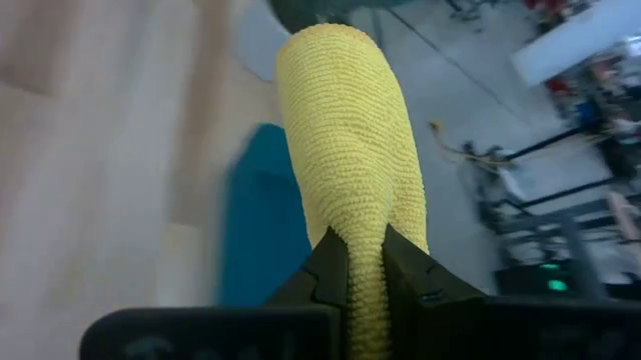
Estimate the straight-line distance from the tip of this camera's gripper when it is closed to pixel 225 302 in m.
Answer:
0.204

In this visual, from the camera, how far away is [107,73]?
28.1 centimetres

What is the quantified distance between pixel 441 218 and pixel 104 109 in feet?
7.919

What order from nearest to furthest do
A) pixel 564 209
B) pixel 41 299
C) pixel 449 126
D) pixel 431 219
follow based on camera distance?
pixel 41 299, pixel 431 219, pixel 564 209, pixel 449 126

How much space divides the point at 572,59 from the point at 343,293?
18.155 ft

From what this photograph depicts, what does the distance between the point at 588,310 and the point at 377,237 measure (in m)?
0.059

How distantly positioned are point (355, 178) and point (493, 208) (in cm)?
338.8

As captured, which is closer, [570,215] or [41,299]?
[41,299]

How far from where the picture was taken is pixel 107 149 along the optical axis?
0.258m

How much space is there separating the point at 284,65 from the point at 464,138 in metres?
3.481

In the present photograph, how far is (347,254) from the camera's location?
8.5 cm

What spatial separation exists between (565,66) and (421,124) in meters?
3.033

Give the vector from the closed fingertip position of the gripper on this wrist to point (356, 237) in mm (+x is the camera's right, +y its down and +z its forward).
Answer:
(-1, -3, -19)

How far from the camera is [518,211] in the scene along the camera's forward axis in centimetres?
309.5

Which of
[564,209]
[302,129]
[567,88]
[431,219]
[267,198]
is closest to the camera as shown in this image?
[302,129]

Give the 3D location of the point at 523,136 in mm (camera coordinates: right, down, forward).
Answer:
(2819, -622, 4468)

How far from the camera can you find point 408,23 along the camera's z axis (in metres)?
3.399

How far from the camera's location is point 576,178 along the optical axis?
2.917 meters

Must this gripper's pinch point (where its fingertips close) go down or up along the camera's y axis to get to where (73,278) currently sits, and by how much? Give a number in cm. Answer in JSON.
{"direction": "down", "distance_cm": 4.6}

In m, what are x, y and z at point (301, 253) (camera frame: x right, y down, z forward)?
(-0.019, 0.076, 0.342)

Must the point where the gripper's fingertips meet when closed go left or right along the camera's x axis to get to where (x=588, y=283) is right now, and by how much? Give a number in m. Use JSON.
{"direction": "right", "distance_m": 1.783}

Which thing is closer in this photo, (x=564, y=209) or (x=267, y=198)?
(x=267, y=198)

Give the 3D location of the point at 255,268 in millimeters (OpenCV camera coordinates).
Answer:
(-59, 81, 301)

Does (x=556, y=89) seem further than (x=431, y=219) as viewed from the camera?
Yes

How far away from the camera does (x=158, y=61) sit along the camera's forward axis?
0.318m

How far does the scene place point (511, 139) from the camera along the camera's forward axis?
4163 mm

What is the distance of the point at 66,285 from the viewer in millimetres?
211
